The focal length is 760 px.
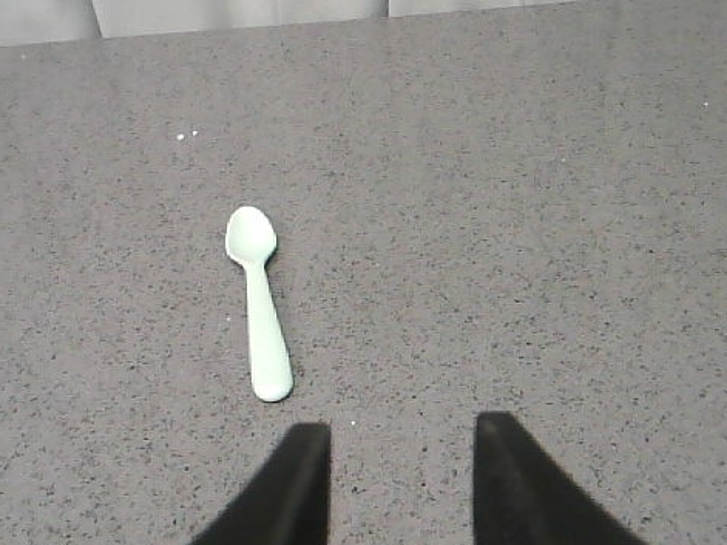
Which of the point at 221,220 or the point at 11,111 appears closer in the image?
the point at 221,220

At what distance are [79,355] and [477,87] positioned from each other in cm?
37.9

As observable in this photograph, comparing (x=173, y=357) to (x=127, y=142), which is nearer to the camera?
(x=173, y=357)

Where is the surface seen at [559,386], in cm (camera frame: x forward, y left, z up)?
(41.0, -10.6, -6.2)

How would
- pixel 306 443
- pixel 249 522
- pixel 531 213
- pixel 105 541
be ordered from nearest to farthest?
pixel 249 522 < pixel 306 443 < pixel 105 541 < pixel 531 213

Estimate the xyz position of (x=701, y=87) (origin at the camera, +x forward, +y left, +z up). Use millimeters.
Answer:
(616, -276, 151)

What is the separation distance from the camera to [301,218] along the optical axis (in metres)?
0.53

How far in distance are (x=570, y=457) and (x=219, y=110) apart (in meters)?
0.41

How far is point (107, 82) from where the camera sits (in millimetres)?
679

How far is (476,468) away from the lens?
0.11 metres

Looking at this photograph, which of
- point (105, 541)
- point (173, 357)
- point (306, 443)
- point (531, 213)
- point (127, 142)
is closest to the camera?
point (306, 443)

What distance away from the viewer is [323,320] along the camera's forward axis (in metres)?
0.46

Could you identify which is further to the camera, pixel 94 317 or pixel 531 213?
pixel 531 213

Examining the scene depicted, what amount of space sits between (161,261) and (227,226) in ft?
0.17

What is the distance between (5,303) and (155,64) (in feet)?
0.98

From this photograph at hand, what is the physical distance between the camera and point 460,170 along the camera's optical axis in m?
0.56

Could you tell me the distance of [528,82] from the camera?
640 mm

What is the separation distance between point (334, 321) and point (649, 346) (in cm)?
18.1

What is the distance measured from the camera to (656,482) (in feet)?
1.19

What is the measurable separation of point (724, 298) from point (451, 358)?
0.17 meters

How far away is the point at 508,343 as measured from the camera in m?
0.43

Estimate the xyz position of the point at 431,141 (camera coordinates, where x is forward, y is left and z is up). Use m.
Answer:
(0.587, -0.053, 0.101)

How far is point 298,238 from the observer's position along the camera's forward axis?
514mm
